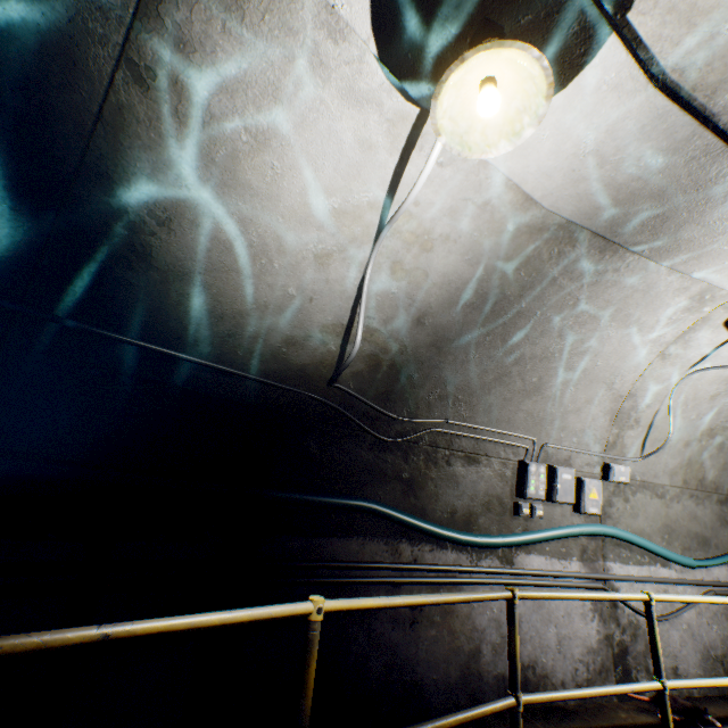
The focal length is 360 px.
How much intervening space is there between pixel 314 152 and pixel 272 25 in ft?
2.01

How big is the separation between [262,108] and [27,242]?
1.45 m

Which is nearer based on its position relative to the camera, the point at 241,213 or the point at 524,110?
the point at 524,110

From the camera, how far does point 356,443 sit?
331cm

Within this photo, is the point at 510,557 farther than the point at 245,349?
Yes

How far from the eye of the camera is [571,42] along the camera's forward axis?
1715mm

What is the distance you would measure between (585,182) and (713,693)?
5.84m

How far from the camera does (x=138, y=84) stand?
6.03 feet

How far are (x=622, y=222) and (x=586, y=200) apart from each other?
396 mm

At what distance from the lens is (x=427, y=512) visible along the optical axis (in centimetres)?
358

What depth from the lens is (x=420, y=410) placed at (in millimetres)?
3660

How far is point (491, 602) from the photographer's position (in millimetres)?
3607

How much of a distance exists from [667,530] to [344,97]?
233 inches

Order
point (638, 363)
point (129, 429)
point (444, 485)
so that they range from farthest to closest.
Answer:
point (638, 363) > point (444, 485) > point (129, 429)

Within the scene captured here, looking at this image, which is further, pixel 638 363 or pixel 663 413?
pixel 663 413

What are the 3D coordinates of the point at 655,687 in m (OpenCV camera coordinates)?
(1.89, 2.09, 2.36)

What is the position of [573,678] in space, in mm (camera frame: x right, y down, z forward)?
(2117, 3173, 3672)

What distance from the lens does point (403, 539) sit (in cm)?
342

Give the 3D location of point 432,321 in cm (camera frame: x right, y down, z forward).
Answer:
(64, -40, 338)

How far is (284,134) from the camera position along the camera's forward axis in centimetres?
216

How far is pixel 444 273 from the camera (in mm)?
3119

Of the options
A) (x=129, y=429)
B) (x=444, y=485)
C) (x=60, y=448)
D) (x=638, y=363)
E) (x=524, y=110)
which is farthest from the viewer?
(x=638, y=363)

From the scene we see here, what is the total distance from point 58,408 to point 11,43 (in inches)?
68.3
